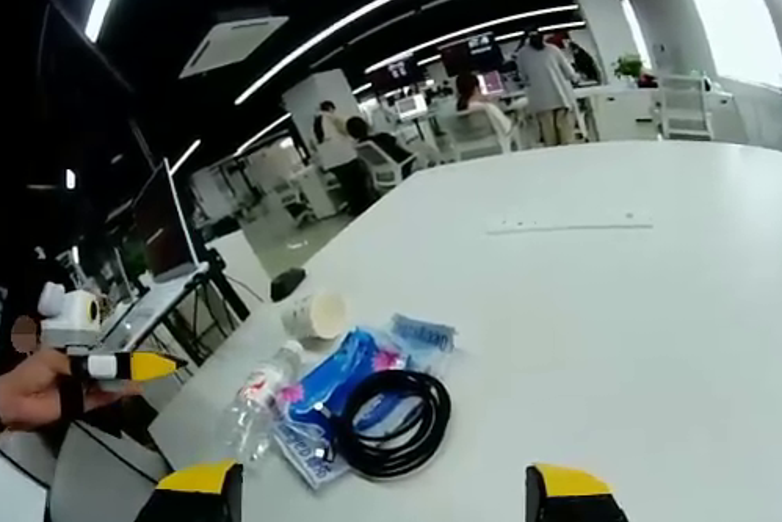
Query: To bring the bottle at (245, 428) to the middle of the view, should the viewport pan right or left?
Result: Left
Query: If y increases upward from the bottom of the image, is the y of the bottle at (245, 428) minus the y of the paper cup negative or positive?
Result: Negative
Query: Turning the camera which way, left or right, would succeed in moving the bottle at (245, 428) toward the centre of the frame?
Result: Left
